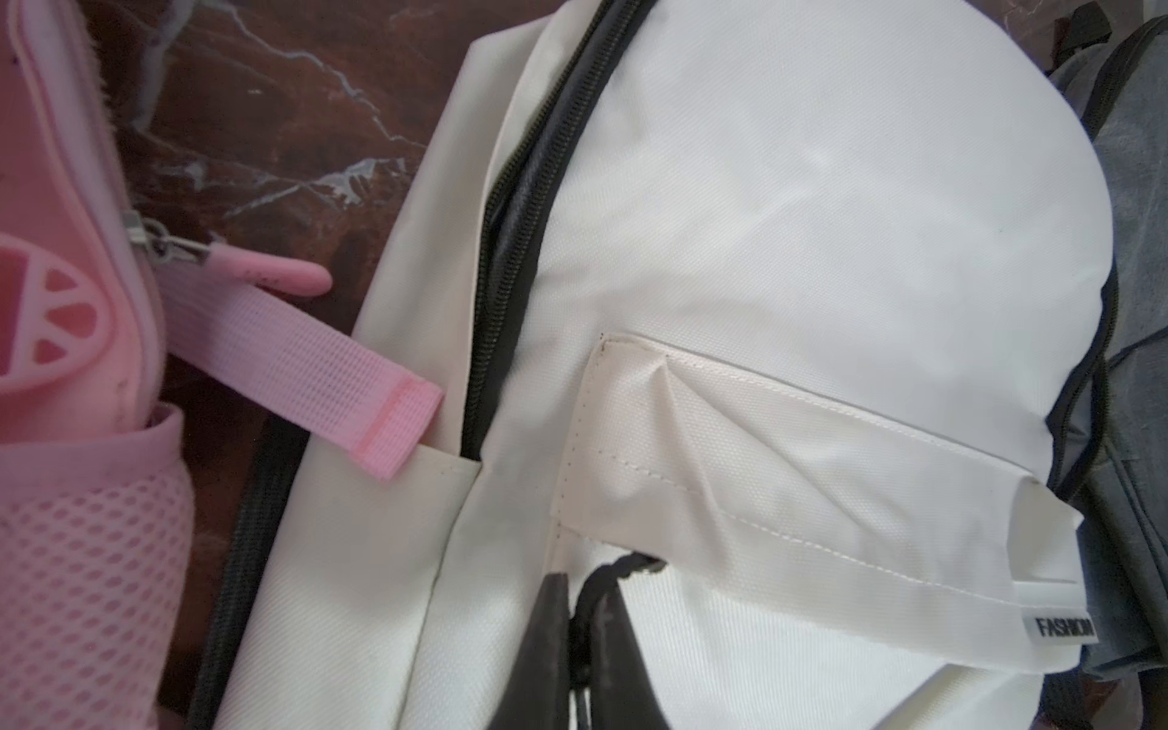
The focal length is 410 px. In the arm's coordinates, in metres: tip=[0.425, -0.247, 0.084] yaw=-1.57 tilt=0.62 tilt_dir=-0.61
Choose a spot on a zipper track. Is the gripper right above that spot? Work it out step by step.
Zipper track: pixel (493, 310)
Where the gripper would land: (547, 549)
Gap right in the picture ≈ -0.014 m
Gap up in the picture ≈ 0.066 m
Picture right, in the arm's axes = (cos(yaw), sin(yaw)) = (cos(-1.57), sin(-1.57)) = (0.001, -1.000)
Picture up, in the arm's axes = (-sin(yaw), cos(yaw)) = (1.000, 0.001)
Move = gap right × picture right + gap up × picture up = -0.014 × (0.001, -1.000) + 0.066 × (1.000, 0.001) = (0.066, 0.014) m
Target = tip + move = (0.425, -0.247) + (0.066, 0.014) = (0.491, -0.233) m
Distance to move = √(0.066² + 0.014²) = 0.067 m
Lined up (within 0.02 m)? 0.067 ≥ 0.02, so no
